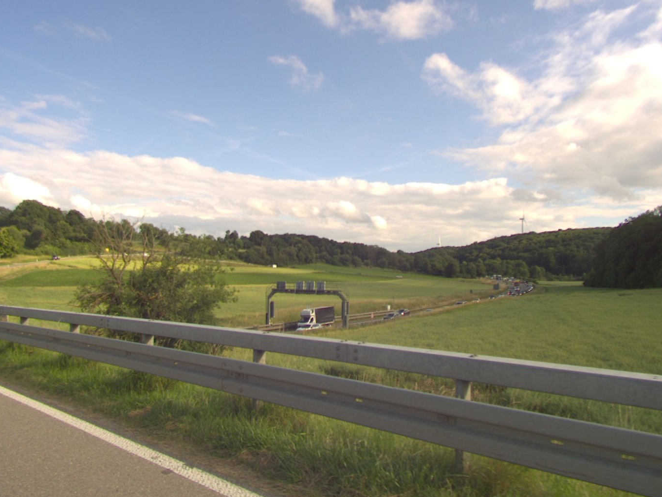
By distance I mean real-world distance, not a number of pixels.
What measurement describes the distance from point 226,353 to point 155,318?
4023mm

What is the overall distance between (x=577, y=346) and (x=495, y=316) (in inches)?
1389

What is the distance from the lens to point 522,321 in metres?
70.8

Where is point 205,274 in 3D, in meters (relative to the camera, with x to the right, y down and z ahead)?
(-6.23, 1.25, 23.72)

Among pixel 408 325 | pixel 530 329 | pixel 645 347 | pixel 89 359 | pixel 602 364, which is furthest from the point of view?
pixel 408 325

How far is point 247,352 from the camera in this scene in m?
41.7

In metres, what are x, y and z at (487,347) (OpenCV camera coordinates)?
(14.62, 9.08, 46.58)

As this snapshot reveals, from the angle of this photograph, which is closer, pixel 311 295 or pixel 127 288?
pixel 127 288

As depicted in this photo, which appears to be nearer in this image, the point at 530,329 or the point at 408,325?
the point at 530,329

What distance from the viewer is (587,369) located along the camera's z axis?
34223 millimetres

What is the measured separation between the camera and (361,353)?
144 ft

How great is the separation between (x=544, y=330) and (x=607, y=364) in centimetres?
2185

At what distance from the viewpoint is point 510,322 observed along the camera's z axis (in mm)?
67383

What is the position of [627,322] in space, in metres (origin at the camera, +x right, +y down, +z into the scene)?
(36.08, 8.81, 61.47)

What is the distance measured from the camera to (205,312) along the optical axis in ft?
70.5

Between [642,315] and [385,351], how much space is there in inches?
1842

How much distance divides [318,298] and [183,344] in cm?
4735

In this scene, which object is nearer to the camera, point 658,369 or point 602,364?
point 658,369

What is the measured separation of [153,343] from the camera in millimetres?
21460

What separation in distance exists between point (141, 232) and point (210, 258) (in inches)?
137

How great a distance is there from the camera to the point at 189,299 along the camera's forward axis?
65.6ft

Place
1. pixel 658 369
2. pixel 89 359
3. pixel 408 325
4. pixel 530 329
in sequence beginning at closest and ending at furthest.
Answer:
pixel 89 359, pixel 658 369, pixel 530 329, pixel 408 325

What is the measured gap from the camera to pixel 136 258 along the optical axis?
22.7m
